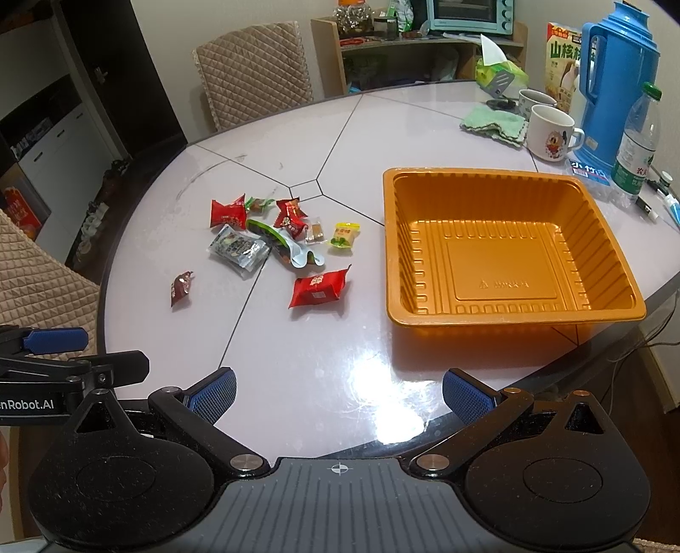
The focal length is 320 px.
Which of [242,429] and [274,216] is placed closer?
[242,429]

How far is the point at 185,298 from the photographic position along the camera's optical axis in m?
0.38

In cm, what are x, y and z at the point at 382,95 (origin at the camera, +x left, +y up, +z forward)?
(-10.4, 48.6, 66.4)

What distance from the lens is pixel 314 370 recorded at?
1.001 ft

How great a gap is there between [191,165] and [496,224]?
60.4 cm

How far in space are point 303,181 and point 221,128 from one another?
0.95 m

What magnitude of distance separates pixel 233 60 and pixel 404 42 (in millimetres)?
665

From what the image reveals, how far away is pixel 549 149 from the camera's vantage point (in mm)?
417

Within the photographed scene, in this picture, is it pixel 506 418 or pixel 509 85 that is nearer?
pixel 506 418

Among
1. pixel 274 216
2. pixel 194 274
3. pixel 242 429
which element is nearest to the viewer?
pixel 242 429

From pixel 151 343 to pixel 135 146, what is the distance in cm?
316.1

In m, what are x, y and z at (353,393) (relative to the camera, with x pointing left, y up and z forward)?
(-0.013, -0.092, 0.287)

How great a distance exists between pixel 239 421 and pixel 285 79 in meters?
1.27

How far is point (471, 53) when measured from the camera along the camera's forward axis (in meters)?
0.97

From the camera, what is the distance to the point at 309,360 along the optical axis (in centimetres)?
31.2

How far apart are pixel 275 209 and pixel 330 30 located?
0.91 metres

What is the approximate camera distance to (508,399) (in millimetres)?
81

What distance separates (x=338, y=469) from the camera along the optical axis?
2.20 inches

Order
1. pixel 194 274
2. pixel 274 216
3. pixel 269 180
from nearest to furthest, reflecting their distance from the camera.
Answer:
pixel 194 274 < pixel 274 216 < pixel 269 180

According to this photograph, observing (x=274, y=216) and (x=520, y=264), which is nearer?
(x=520, y=264)

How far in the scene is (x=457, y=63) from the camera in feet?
3.48

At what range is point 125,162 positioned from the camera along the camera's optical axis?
7.758ft

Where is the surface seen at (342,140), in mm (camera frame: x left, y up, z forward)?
(-5, 287, 546)
